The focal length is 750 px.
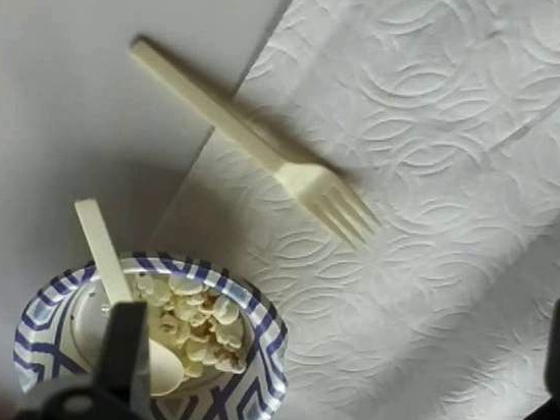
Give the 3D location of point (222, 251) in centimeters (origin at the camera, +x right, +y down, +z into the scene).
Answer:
(-3.1, 2.2, 39.9)

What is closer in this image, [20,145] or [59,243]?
[20,145]

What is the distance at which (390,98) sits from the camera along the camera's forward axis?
35.6cm

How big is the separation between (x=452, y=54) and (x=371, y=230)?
9.9 centimetres

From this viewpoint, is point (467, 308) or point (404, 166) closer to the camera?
point (404, 166)

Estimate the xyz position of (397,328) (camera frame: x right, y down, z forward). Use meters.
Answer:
(0.066, 0.068, 0.434)

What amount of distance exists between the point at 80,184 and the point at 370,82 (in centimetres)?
15.1

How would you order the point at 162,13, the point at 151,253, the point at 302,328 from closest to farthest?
the point at 162,13, the point at 151,253, the point at 302,328

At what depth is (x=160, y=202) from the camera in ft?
1.252

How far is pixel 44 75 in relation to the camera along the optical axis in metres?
0.341

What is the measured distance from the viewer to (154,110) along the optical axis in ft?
1.162

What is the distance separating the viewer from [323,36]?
33.9cm

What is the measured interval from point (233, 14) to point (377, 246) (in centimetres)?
14.5

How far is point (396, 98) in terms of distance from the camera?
14.02 inches

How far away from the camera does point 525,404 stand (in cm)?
45.8

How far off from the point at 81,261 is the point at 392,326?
179mm

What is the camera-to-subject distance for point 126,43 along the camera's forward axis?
336 mm
